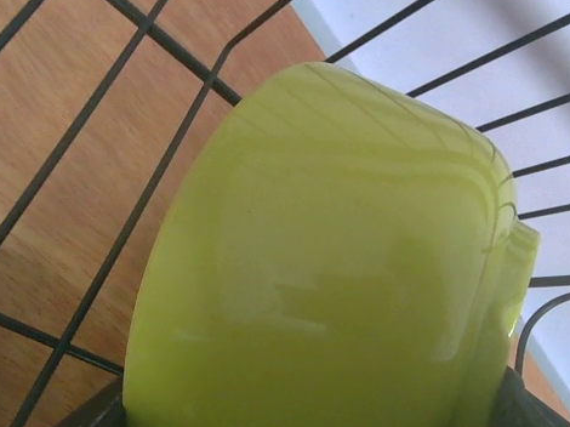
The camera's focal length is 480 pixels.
depth separation point (194, 282) to point (141, 7):
0.103 m
3D distance between the yellow-green bowl at (329, 299) and point (194, 282):
0.021 m
the yellow-green bowl at (329, 299) depth estimate:
0.073 m
